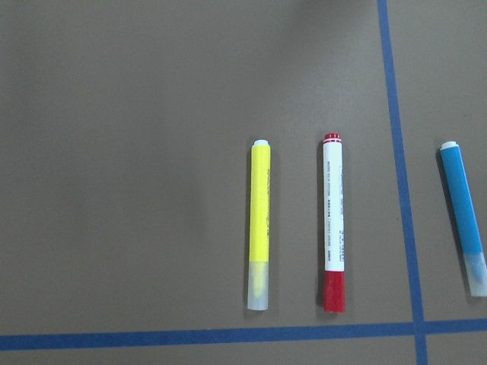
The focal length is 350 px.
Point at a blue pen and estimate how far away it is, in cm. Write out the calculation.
Pixel: (464, 216)
Endpoints: (448, 141), (482, 297)
Size in the image = √((482 - 448)² + (297 - 141)²) = 160 px
True size ≈ 13.7 cm
Depth = focal length × true size / size in the image = 350 × 13.7 / 160 = 30.0 cm
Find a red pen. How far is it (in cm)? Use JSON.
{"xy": [335, 222], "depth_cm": 28.3}
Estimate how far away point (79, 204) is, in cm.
27.3
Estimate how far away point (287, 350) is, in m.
0.27
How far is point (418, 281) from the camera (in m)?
0.30
